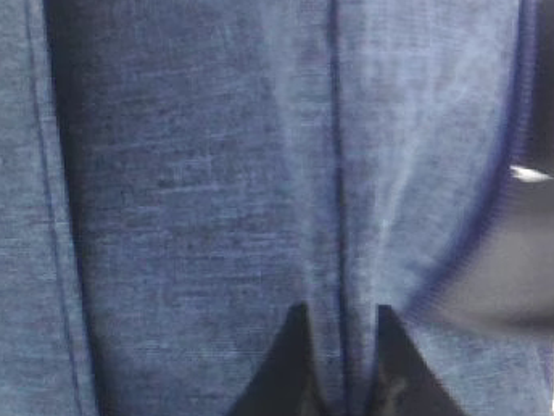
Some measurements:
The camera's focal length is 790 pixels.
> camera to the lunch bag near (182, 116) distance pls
It's about 11.8 cm away.
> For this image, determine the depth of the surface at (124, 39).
It's roughly 11.7 cm from the lens.
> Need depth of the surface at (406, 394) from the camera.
9.0 cm from the camera.
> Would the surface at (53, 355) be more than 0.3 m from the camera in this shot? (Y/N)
N.
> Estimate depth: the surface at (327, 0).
The camera is 10.1 cm from the surface at (327, 0).
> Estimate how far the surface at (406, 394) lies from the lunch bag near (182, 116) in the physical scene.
~5.3 cm
